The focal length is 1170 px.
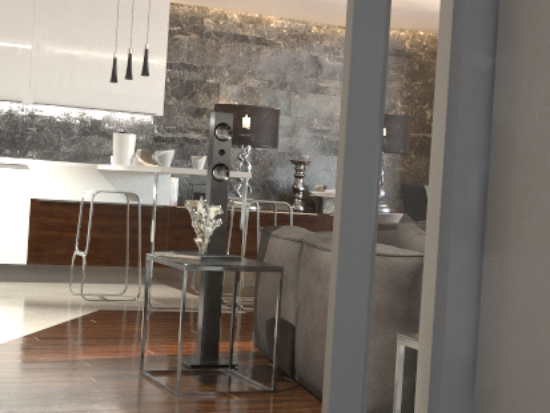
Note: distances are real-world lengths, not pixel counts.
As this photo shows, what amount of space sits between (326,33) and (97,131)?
7.97 feet

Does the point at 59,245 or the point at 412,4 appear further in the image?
the point at 59,245

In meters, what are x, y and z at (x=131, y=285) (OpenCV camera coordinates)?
(-1.19, 0.66, 10.11)

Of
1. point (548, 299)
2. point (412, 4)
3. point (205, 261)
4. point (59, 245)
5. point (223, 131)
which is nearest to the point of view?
point (548, 299)

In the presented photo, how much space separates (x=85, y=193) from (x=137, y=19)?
2.15 metres

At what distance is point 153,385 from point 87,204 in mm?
4880

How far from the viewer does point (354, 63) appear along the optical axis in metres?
1.99

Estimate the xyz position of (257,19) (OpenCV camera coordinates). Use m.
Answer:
(-0.15, -1.78, 11.26)

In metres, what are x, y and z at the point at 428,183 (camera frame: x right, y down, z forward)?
(0.27, -0.04, 2.07)

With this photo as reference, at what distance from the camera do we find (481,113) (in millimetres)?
2084

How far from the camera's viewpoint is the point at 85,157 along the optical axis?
422 inches

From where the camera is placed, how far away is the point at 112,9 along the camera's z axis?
10.4 m

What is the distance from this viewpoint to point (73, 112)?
1066cm

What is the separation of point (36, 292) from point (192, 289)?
1.24 meters

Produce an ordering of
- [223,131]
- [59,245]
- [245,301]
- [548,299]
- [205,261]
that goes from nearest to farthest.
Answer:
1. [548,299]
2. [205,261]
3. [223,131]
4. [245,301]
5. [59,245]

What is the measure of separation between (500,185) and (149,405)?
10.2ft

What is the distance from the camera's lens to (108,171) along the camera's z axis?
10.1 metres

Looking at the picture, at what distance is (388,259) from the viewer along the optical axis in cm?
205

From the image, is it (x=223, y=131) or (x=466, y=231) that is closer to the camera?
(x=466, y=231)

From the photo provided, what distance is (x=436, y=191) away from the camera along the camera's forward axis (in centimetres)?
207

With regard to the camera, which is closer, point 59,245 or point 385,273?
point 385,273

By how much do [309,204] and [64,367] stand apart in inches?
235

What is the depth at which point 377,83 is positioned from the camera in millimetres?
2006
